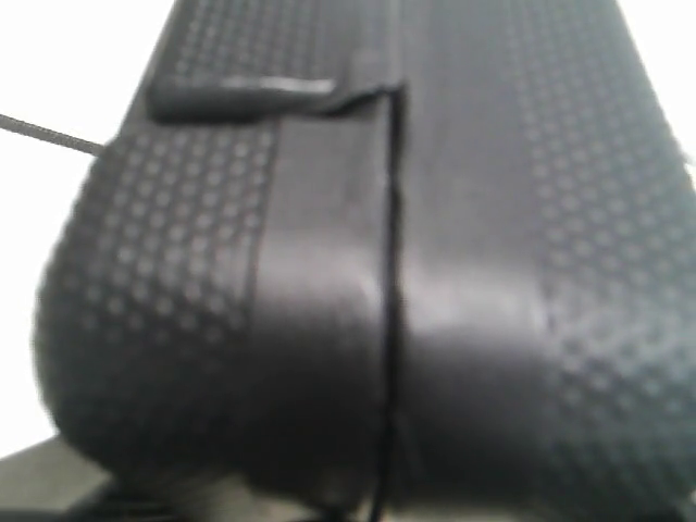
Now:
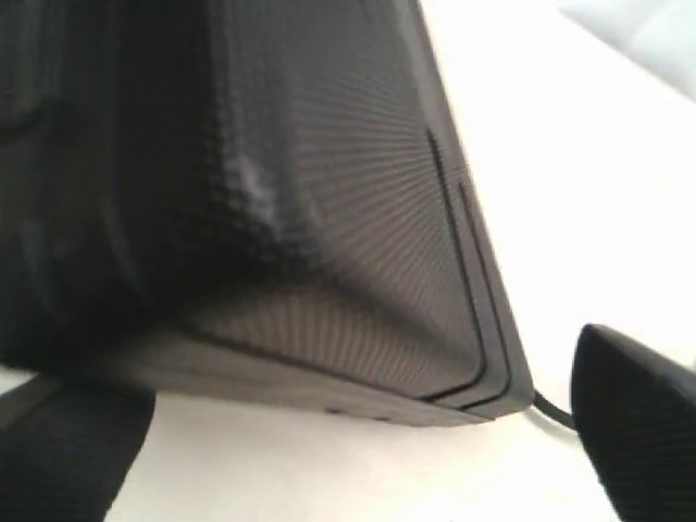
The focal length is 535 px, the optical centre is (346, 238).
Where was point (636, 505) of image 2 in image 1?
on the gripper
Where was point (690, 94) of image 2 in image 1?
out of view
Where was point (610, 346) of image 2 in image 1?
on the gripper
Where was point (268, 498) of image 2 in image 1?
out of view
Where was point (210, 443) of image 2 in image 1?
out of view
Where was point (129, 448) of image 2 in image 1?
on the gripper
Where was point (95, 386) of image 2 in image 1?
on the gripper
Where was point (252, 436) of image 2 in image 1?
out of view
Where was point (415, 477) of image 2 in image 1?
out of view
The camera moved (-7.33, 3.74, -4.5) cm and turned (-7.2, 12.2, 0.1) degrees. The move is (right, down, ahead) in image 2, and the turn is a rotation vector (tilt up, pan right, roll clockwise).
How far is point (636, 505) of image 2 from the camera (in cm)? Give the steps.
In image 1: it moves with the camera, so can't triangulate
Depth ≈ 9.2 cm
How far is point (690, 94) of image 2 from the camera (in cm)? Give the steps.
In image 1: out of view, so can't triangulate
Depth ≈ 47.2 cm
